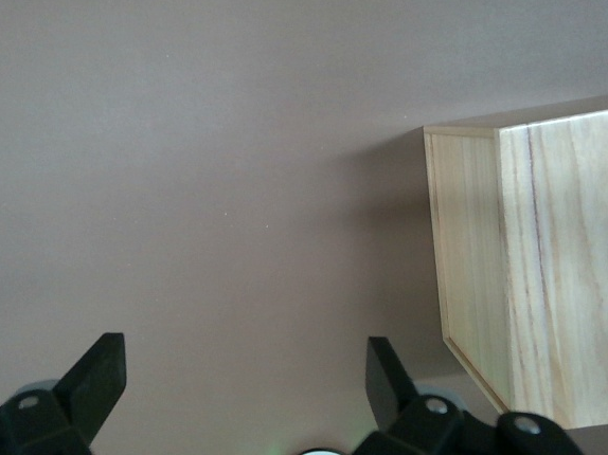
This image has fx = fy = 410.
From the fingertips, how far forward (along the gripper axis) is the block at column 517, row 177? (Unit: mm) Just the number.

242

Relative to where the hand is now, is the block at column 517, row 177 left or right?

right

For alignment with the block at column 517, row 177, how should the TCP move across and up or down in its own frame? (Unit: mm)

250 to the right; 69 up

